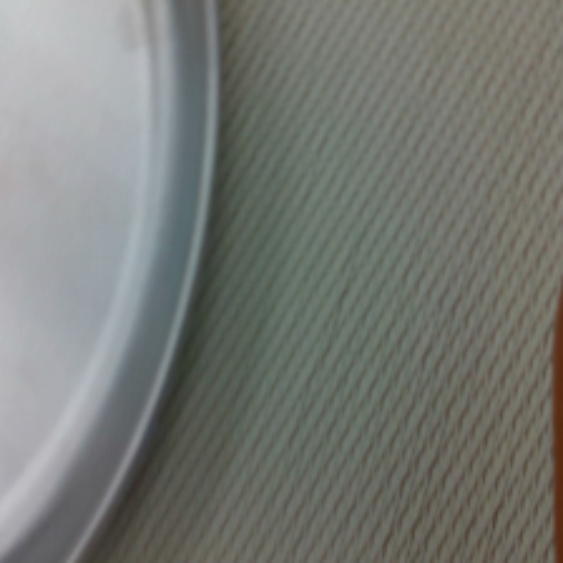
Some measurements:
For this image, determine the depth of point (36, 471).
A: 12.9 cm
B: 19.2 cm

A

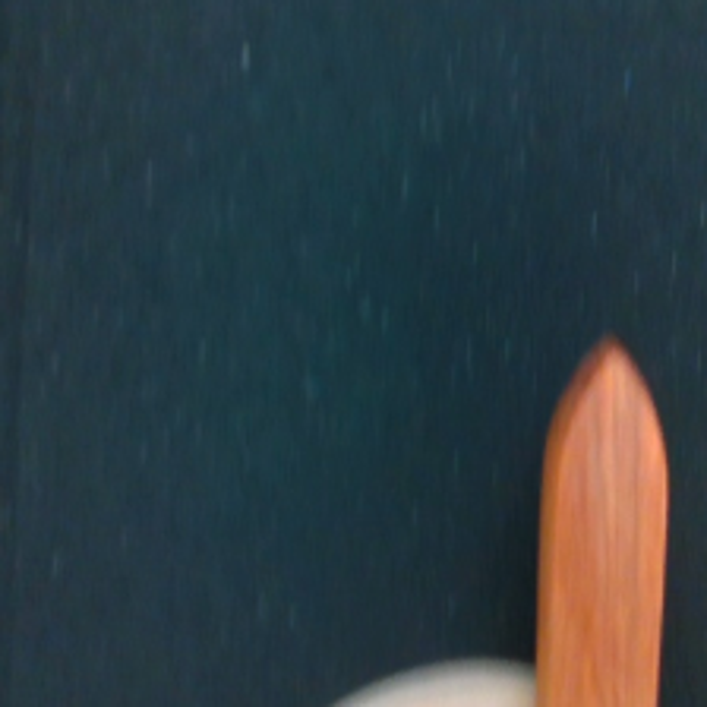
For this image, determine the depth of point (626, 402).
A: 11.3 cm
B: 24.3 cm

A

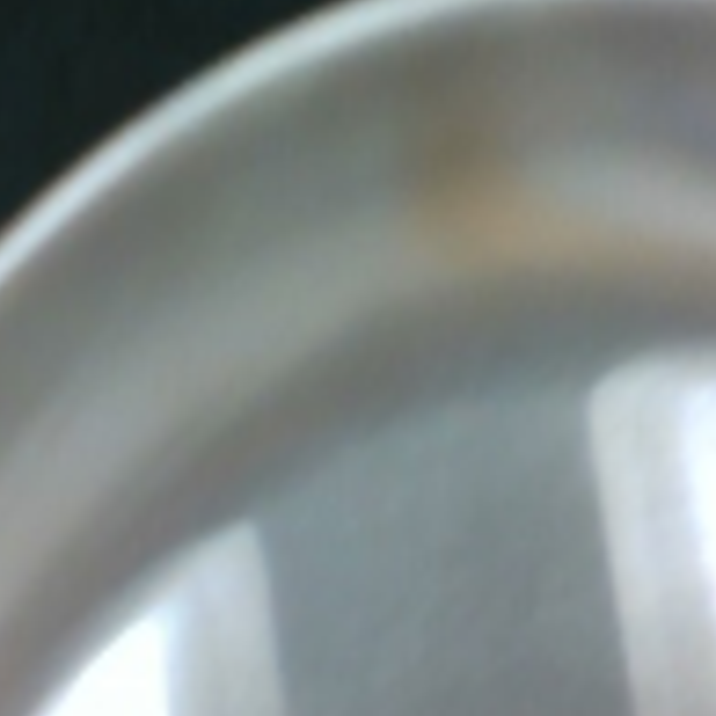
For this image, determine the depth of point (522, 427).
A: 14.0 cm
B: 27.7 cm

A

